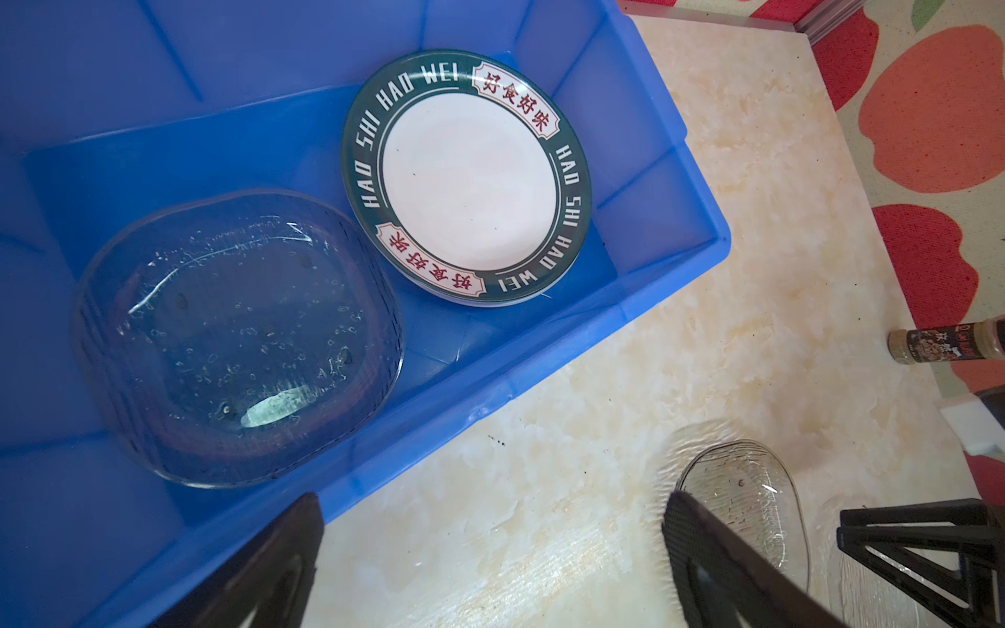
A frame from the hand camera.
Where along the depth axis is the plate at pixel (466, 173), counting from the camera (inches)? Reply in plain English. About 10.1 inches from the camera.
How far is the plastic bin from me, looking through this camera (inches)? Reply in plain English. Close to 7.5 inches.
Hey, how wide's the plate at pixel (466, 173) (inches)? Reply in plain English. About 7.1 inches, judging by the image.
